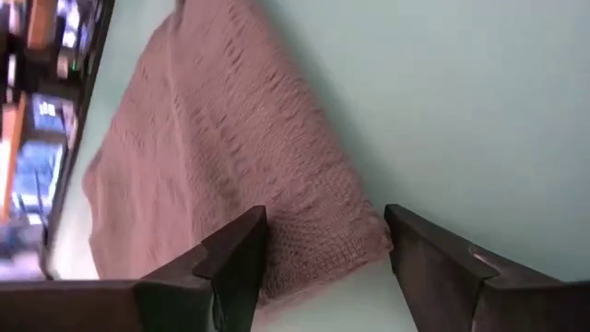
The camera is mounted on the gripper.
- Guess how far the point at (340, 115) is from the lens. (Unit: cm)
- 12.9 centimetres.
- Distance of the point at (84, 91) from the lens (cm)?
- 40.2 centimetres.
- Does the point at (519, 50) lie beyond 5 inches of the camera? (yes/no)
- No.
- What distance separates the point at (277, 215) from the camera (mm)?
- 120 millimetres.
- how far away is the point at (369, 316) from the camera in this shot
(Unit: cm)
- 10.8 centimetres.
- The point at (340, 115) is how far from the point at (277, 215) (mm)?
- 50 millimetres.
